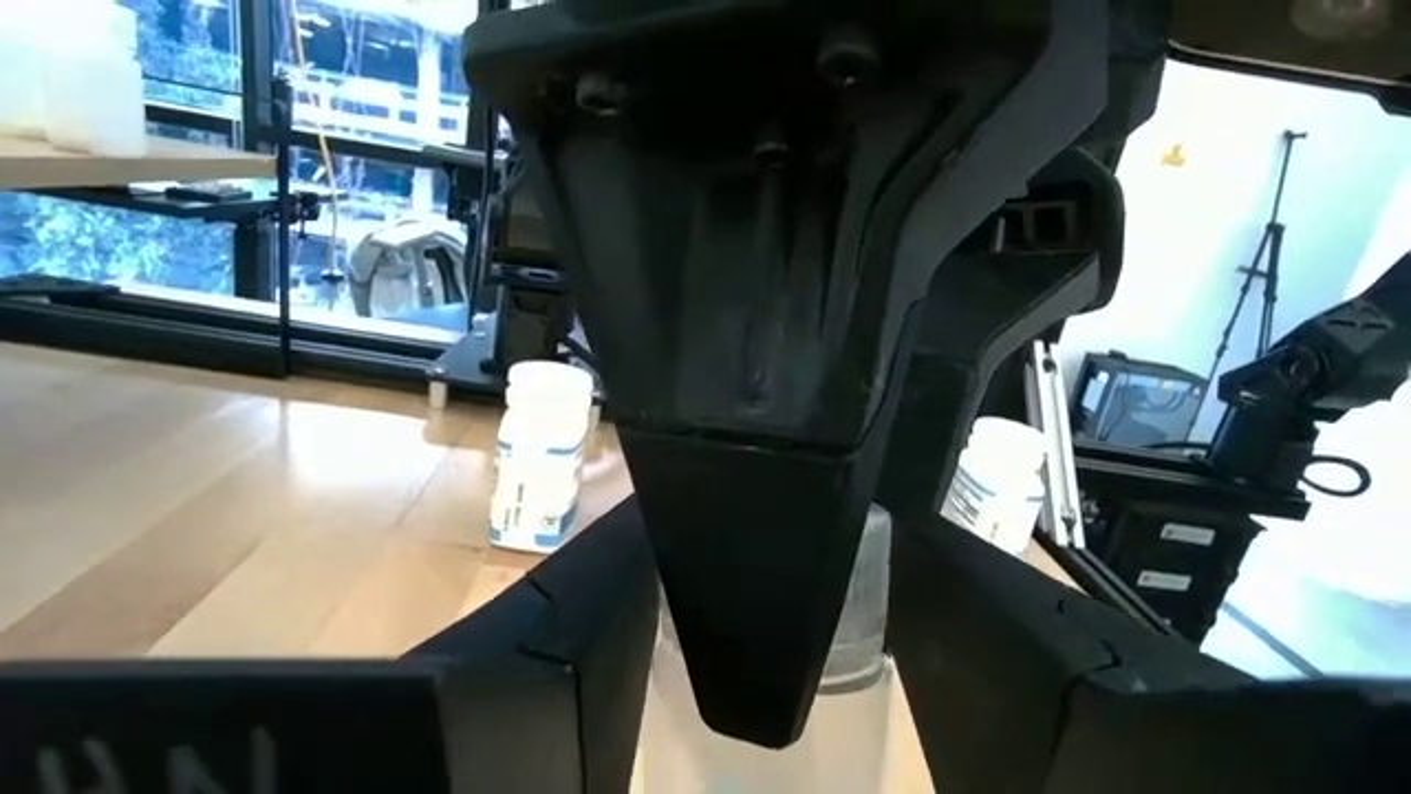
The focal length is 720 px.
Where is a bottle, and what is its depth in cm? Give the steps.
Location: (545, 420)
Edges: (524, 549), (554, 362)
Apparent size = √((554 − 524)² + (549 − 362)²) = 189 px
Actual size ≈ 9.0 cm
Depth = focal length × actual size ÷ apparent size = 720 × 9.0 ÷ 189 = 34.3 cm
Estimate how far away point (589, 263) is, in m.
0.075
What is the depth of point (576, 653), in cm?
6.1
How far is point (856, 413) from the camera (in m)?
0.068
